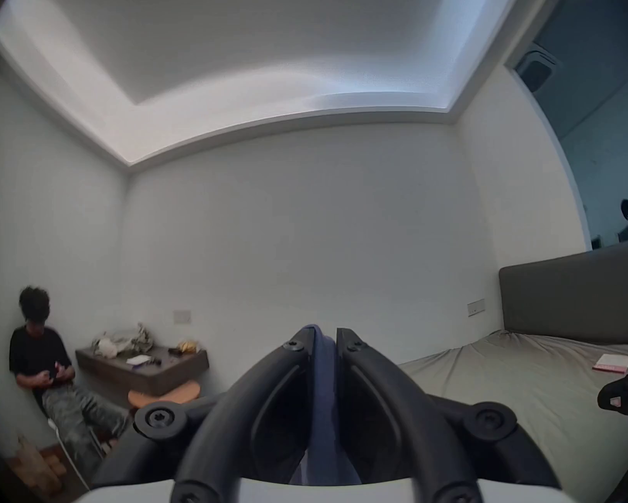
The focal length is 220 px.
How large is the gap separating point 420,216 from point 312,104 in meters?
1.247

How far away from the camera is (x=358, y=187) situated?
149.9 cm

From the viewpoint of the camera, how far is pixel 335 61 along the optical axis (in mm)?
1277

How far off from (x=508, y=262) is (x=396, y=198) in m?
1.022

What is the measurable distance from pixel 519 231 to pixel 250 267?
6.283 feet

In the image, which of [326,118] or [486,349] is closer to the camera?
[486,349]

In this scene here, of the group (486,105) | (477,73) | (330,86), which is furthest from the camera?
(330,86)

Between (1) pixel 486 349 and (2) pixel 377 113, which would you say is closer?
(1) pixel 486 349

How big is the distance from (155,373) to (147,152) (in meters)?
1.938

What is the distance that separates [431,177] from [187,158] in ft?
6.827

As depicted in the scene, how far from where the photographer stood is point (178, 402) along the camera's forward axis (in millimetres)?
817

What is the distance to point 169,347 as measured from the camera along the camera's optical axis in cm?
141.2

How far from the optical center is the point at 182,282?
4.862 ft

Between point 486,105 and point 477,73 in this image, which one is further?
point 486,105

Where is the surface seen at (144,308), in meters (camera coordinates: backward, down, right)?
(-1.473, 0.508, -1.433)

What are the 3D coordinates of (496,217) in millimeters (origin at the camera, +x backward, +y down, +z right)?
(-1297, -239, 1412)

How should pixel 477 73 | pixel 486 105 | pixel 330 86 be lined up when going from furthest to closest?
pixel 330 86
pixel 486 105
pixel 477 73

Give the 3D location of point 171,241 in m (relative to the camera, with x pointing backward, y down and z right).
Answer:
(-1.538, -0.064, -1.156)

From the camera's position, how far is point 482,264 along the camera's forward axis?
4.442ft

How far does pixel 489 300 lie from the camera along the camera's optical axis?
1308mm

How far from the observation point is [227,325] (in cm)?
141.7

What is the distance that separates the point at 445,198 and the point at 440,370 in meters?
1.217

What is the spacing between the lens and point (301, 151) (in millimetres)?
1570
